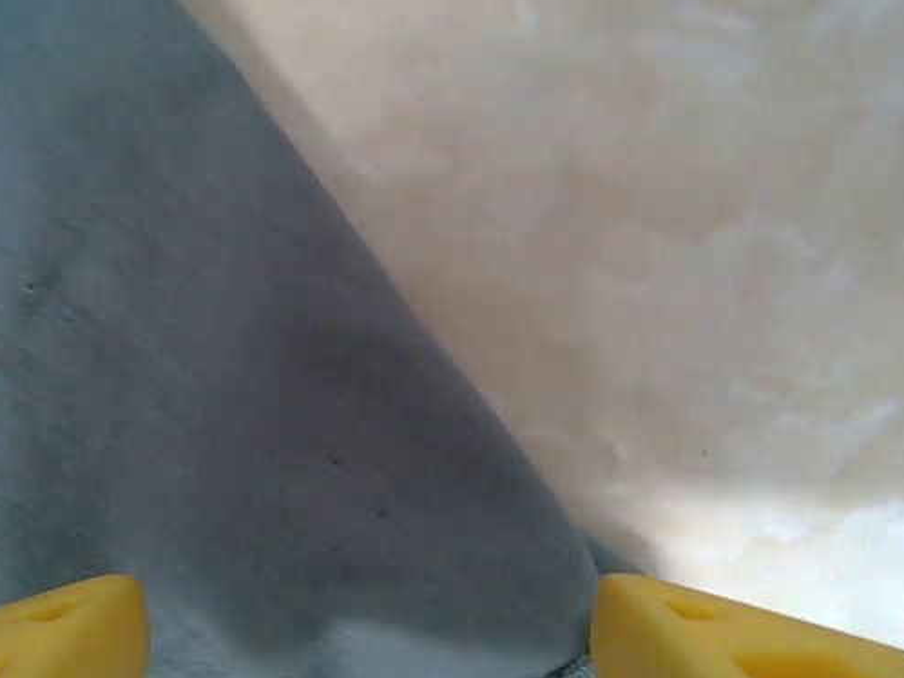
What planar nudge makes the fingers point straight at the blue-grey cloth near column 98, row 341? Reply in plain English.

Jog 50 millimeters left and 15 millimeters up.

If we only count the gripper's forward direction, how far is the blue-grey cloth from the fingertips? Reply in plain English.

Estimated 49 millimeters.

